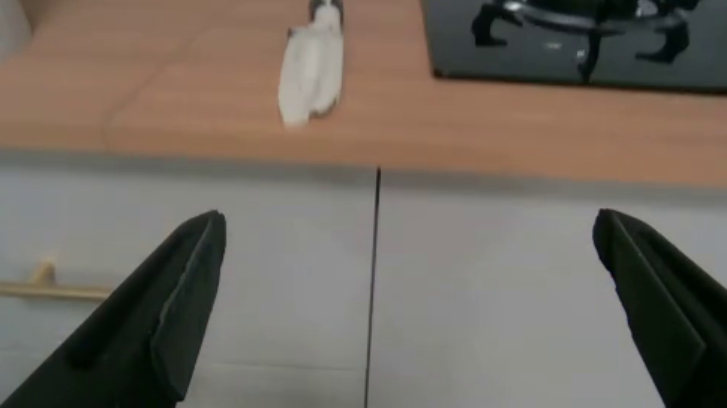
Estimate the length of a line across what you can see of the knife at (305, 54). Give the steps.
Physical span ≈ 3.8 cm
Endpoints: (284, 52), (342, 60)
Span in pixels = √((342 − 284)² + (60 − 52)²) = 59 px
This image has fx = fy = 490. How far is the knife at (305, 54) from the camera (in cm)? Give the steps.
Depth = focal length × physical span ÷ span in pixels = 490 × 3.8 ÷ 59 = 31.6 cm
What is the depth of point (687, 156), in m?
0.29
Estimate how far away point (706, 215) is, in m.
0.33
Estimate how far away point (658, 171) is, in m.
0.29
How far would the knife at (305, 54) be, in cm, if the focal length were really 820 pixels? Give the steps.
Depth = focal length × physical span ÷ span in pixels = 820 × 3.8 ÷ 59 = 52.8 cm
